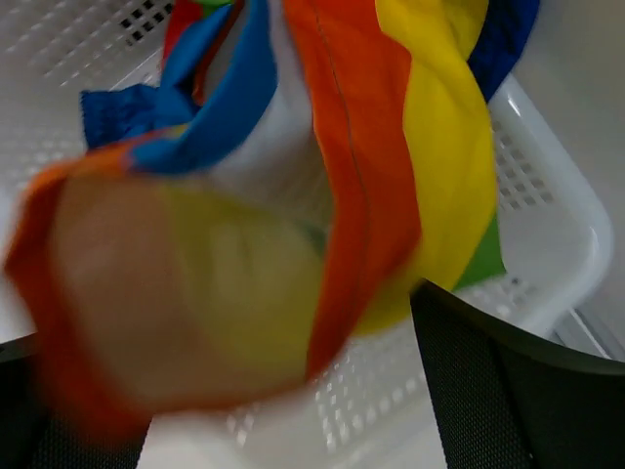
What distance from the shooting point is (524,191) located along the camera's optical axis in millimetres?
216

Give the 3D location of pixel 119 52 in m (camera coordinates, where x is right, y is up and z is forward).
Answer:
(-0.137, 0.134, 0.269)

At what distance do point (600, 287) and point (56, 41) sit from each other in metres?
0.439

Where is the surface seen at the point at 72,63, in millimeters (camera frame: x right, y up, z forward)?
(-164, 120, 258)

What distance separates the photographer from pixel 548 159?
191 mm

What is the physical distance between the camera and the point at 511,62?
0.181 m

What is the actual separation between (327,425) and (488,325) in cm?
26.6

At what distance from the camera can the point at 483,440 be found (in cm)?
8.6

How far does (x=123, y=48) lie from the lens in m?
0.269

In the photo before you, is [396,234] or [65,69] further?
[65,69]

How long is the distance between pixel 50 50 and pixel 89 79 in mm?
30

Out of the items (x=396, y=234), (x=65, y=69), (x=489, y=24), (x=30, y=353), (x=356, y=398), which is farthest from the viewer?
(x=356, y=398)

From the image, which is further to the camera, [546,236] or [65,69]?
[65,69]

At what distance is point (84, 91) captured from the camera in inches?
10.07

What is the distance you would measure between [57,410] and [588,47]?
215 millimetres

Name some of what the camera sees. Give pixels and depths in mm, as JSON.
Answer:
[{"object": "basket", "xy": [556, 215], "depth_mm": 210}]

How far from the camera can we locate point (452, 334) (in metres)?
0.105

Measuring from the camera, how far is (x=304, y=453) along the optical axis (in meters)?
0.324
